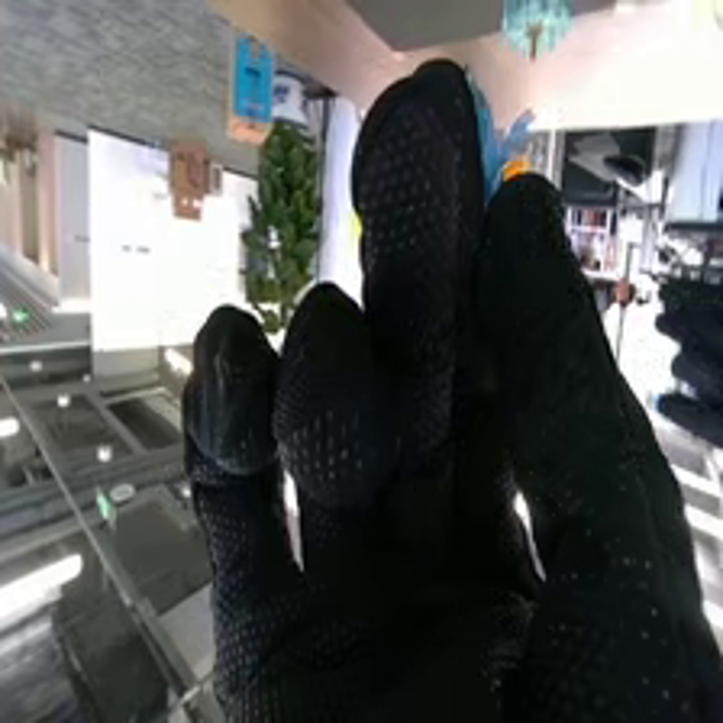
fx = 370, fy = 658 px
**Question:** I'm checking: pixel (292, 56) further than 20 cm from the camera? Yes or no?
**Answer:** yes

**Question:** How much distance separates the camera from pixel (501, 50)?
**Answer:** 36.9 cm

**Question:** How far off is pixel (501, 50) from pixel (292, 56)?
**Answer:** 23.9 cm

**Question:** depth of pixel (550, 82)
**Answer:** 40.4 cm

